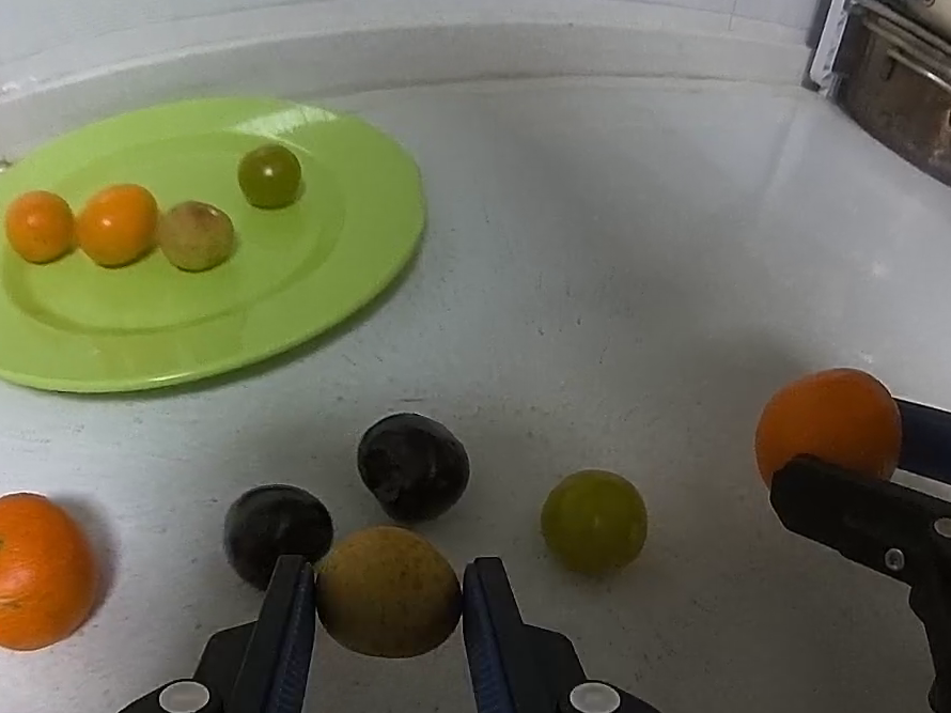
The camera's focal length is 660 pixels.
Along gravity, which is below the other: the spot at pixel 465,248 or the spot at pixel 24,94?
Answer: the spot at pixel 465,248
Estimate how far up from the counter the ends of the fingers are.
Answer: approximately 38 mm
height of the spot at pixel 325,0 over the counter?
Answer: approximately 61 mm
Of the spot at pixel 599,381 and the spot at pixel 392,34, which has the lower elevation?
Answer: the spot at pixel 599,381
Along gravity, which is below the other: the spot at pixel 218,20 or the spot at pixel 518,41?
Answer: the spot at pixel 518,41
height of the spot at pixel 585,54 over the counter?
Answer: approximately 20 mm
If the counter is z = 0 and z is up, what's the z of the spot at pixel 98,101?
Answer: approximately 26 mm
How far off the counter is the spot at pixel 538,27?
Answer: approximately 40 mm
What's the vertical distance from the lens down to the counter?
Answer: approximately 159 mm
